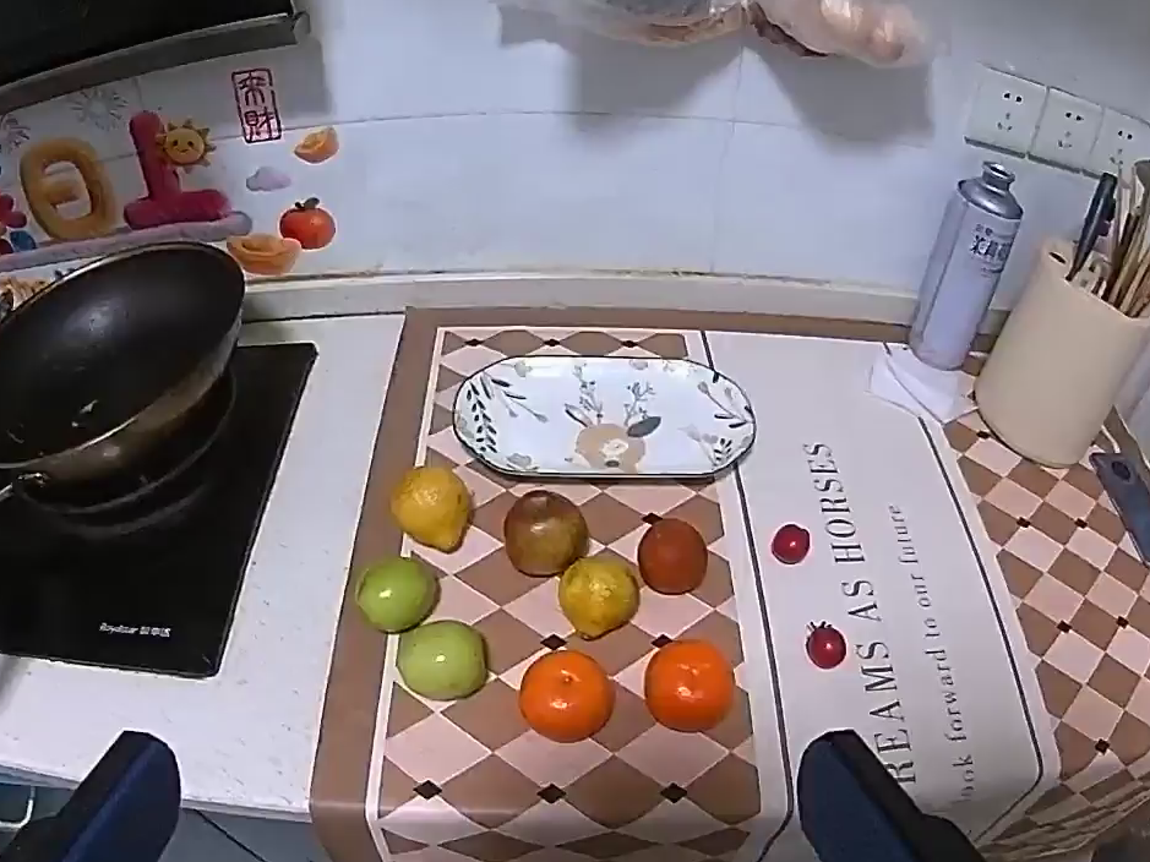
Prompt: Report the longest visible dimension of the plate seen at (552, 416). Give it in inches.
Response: 10.9

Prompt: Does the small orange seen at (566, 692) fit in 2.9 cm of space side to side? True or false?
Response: false

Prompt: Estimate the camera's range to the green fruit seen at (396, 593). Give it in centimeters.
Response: 53.8

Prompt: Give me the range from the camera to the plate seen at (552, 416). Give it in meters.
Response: 0.693

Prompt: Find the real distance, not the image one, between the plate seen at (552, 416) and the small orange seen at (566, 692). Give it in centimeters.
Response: 29.9

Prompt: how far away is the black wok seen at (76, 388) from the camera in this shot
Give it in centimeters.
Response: 68.0

